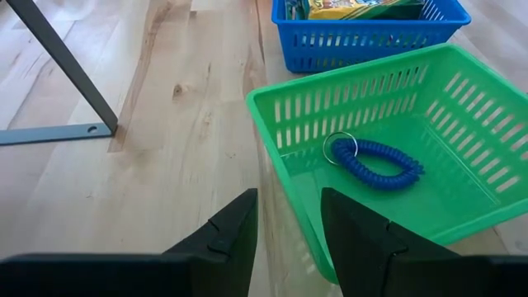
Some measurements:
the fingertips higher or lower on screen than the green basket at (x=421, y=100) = Lower.
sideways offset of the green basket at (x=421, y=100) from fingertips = Right 0.106 m.
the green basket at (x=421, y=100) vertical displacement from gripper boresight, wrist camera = Up 0.023 m.
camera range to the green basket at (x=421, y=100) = 0.200 m.
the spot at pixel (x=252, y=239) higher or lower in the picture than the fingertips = Lower.
